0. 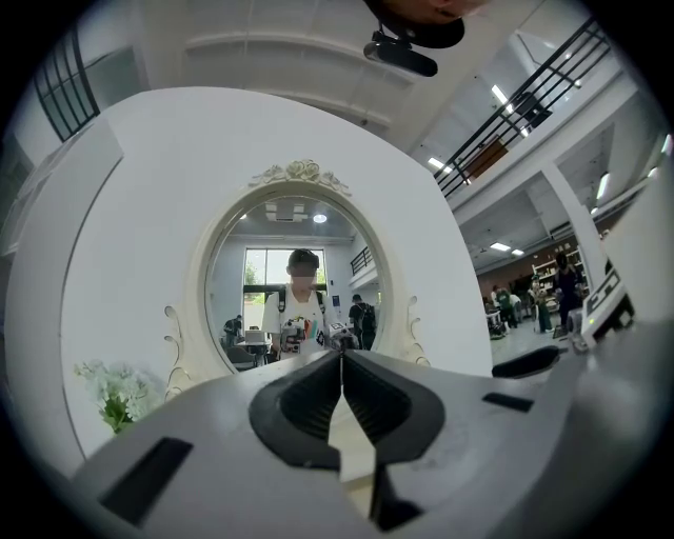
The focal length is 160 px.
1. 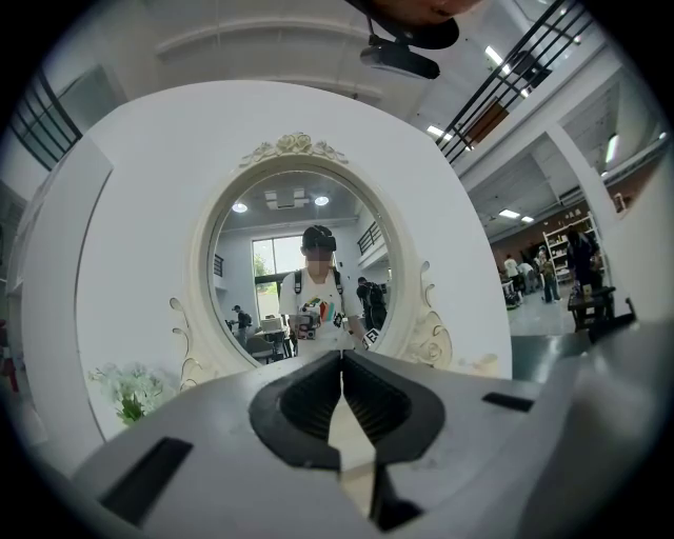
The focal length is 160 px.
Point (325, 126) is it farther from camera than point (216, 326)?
Yep
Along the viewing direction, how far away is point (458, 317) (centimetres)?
About 41.3 cm from the camera.
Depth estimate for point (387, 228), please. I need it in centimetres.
Maybe 41.7 cm.
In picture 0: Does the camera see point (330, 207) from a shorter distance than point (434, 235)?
Yep
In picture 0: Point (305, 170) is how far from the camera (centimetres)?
The depth is 42.3 cm.
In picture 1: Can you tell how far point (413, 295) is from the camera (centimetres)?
Around 36.0 cm.
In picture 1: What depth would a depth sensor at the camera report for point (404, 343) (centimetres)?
That's 32.6 cm.
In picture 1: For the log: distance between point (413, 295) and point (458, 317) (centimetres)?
That's roughly 21.4 cm.
